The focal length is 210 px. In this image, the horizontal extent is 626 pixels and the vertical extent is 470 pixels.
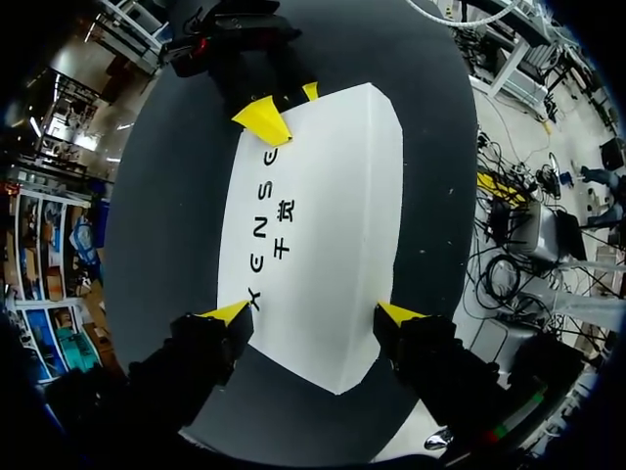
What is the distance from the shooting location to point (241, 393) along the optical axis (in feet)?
0.67

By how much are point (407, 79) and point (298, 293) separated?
0.885 feet

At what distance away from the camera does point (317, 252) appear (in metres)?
0.10

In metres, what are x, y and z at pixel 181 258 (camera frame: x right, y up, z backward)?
(-0.179, -0.039, -0.235)

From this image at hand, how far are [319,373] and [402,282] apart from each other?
12.1 cm

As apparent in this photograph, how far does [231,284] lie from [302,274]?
0.07 metres

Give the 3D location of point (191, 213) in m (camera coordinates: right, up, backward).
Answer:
(-0.161, 0.021, -0.235)

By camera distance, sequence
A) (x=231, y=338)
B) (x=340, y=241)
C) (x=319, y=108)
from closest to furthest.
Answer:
(x=231, y=338) → (x=340, y=241) → (x=319, y=108)

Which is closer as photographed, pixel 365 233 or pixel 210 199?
pixel 365 233

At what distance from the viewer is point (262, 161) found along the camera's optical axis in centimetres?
15.2

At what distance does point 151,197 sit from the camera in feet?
0.86

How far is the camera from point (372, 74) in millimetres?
199

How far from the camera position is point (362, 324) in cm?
9.3

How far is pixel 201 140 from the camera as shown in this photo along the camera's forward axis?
0.798 feet

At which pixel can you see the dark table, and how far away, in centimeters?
(177, 196), 24.5 centimeters

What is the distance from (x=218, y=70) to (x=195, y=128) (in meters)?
0.20

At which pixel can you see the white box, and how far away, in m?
(323, 225), 0.107 m

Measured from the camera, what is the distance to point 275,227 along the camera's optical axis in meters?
0.13
